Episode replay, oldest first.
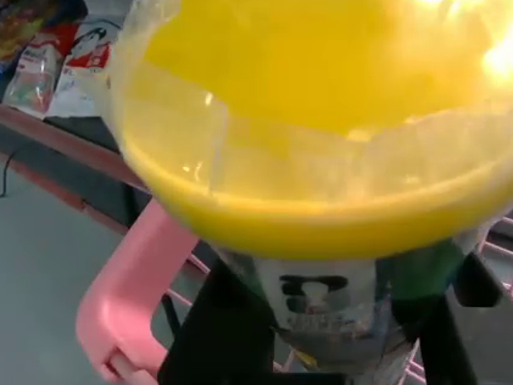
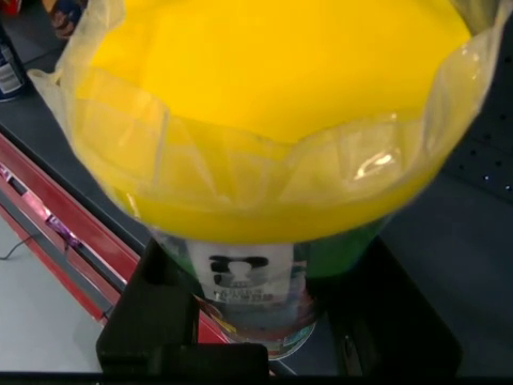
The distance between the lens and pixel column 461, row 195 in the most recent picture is 40 cm.
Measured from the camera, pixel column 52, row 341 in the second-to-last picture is 110 cm away.
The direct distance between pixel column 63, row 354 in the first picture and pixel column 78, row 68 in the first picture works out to 76 cm.
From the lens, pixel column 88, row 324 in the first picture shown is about 16 cm away.
